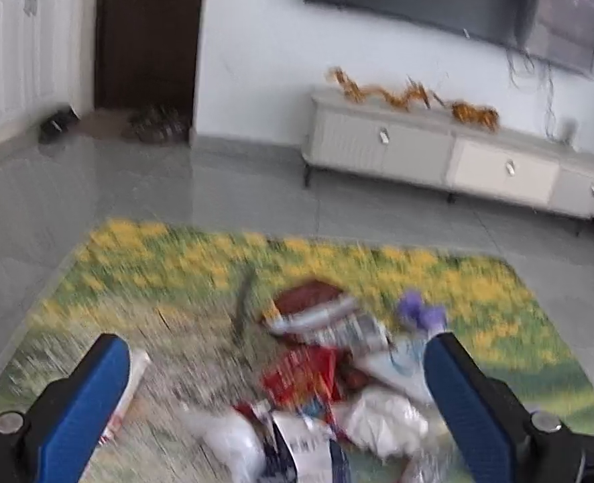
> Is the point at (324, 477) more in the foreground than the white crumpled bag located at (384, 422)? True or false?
True.
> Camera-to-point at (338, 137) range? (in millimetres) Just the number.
1711
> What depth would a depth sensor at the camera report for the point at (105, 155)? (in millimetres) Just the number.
1898
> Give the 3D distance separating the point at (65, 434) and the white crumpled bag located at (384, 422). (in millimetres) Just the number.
259
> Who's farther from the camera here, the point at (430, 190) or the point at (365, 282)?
point at (430, 190)
